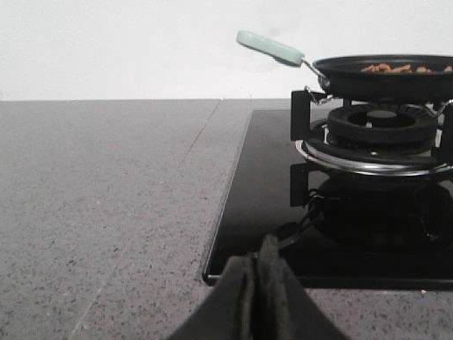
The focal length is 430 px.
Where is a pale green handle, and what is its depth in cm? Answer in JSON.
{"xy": [287, 54], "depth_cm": 39.0}
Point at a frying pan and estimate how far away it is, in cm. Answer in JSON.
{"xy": [341, 76], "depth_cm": 37.3}
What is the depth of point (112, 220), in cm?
33.3
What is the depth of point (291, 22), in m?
0.669
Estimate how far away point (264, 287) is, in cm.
10.4
